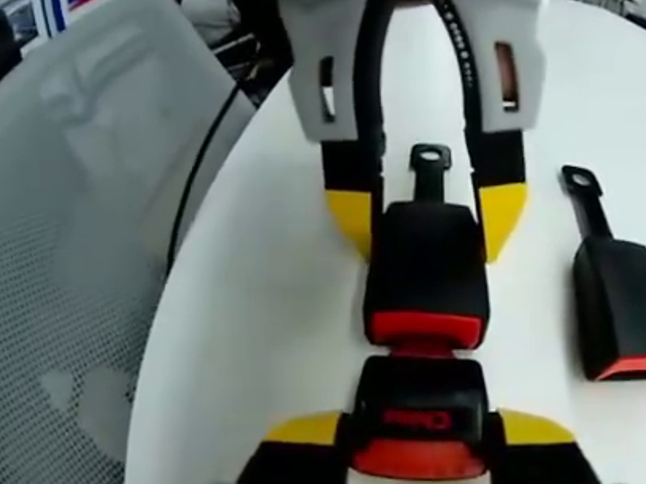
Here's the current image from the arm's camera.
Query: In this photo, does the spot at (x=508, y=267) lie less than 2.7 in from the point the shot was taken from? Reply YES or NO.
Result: NO
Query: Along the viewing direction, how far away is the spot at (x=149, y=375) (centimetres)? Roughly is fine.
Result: The camera is separated from the spot at (x=149, y=375) by 16 cm.
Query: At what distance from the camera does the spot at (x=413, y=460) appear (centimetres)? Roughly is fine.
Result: The camera is separated from the spot at (x=413, y=460) by 9 cm.
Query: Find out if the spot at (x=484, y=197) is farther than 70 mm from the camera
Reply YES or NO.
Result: YES
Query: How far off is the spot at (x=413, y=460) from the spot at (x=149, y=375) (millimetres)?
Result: The distance from the spot at (x=149, y=375) to the spot at (x=413, y=460) is 143 mm.
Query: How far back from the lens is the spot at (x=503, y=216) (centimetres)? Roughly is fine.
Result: The spot at (x=503, y=216) sits 13 cm from the camera.
